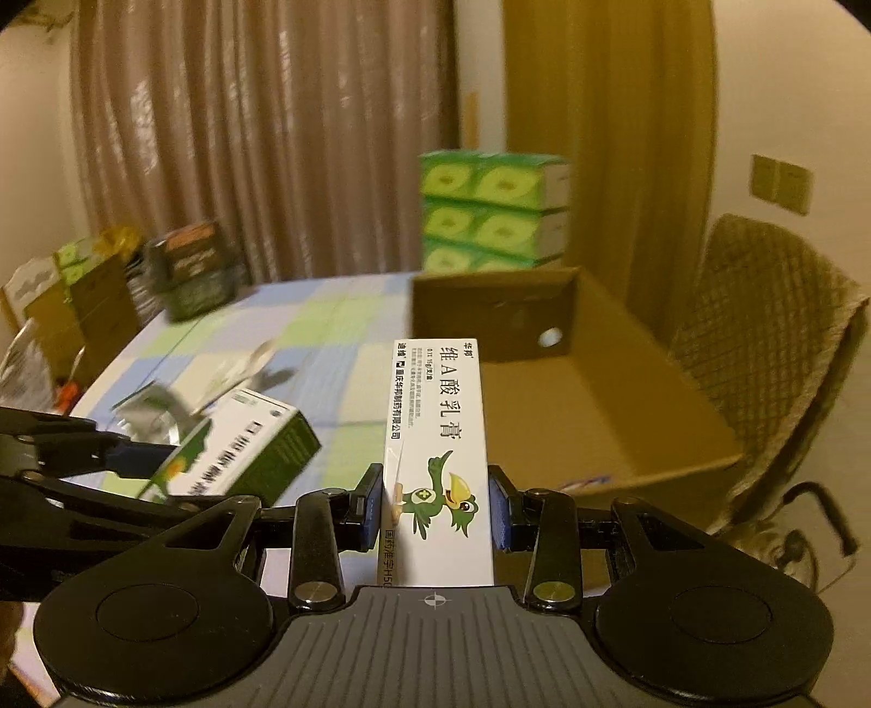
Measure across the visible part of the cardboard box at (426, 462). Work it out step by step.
Actual size ~ 3.4 cm
Endpoints: (384, 463), (486, 461)
Apparent size = sqrt((486 - 384)**2 + (463 - 461)**2) = 102 px
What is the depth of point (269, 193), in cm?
142.2
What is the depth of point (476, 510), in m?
0.12
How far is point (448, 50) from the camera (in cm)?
114.7
